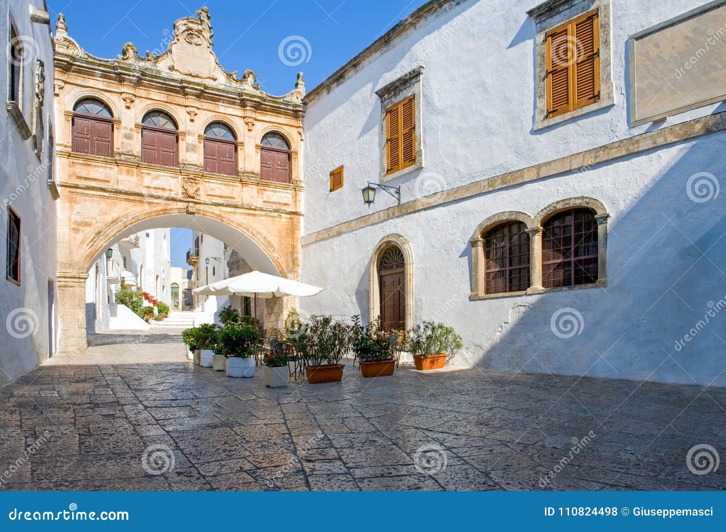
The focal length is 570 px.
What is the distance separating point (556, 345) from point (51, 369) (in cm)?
848

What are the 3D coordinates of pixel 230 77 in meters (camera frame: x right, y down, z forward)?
(-3.64, -5.18, 15.72)

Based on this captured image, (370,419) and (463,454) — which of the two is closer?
(463,454)

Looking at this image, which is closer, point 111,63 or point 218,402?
point 218,402

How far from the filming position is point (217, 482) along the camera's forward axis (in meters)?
3.50

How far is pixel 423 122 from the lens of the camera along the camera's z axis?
12086 mm

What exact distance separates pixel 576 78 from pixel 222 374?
7626mm

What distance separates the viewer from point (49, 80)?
12.5 meters

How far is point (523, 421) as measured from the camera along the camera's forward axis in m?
5.41

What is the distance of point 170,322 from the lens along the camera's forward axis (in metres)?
30.0

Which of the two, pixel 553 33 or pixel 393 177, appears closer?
pixel 553 33

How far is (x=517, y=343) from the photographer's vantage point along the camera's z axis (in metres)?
9.67

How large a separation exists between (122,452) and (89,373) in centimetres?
589

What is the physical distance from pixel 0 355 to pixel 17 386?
0.64 metres

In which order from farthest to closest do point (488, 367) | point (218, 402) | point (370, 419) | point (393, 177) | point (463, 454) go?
point (393, 177), point (488, 367), point (218, 402), point (370, 419), point (463, 454)

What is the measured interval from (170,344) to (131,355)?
4245 mm

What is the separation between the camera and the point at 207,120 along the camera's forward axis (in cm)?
1542

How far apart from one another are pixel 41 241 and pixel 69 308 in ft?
8.95

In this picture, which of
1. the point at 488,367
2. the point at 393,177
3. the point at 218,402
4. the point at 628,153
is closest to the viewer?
the point at 218,402

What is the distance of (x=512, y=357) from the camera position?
31.9ft

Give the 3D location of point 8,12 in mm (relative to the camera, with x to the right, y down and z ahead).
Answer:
(-4749, -3402, 7664)

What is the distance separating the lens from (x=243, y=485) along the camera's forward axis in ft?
11.4

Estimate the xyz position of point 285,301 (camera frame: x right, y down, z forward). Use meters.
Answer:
(-2.19, 1.00, 16.14)
